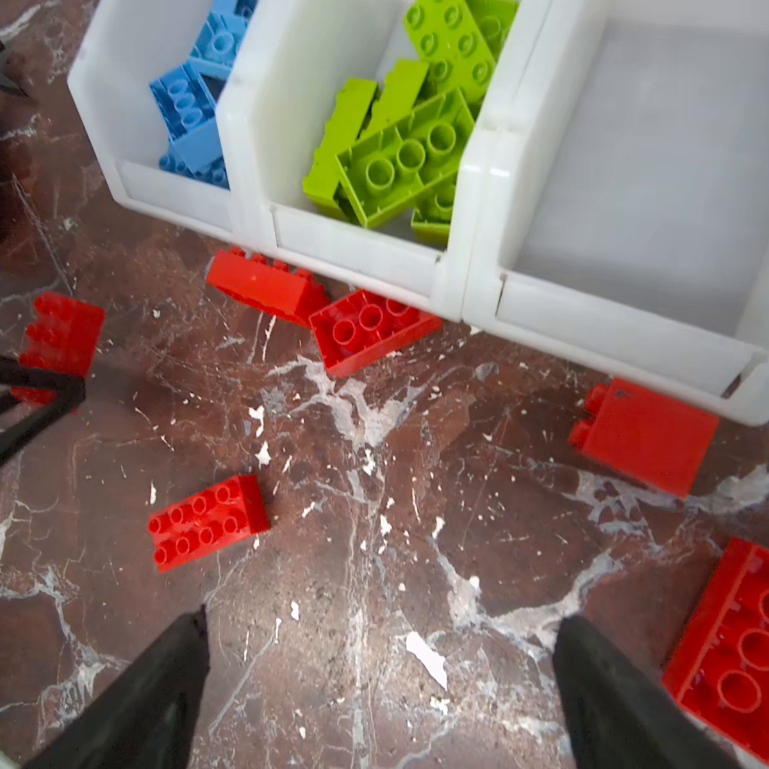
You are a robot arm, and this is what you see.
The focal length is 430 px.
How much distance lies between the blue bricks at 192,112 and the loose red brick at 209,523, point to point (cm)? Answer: 21.7 centimetres.
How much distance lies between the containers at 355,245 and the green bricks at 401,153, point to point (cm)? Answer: 4.4 centimetres.
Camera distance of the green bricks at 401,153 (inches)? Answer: 7.9 inches.
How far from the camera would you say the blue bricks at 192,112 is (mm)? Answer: 247 millimetres.
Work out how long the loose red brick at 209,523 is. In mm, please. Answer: 69 millimetres.
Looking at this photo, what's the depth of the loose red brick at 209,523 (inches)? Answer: 9.5 inches.
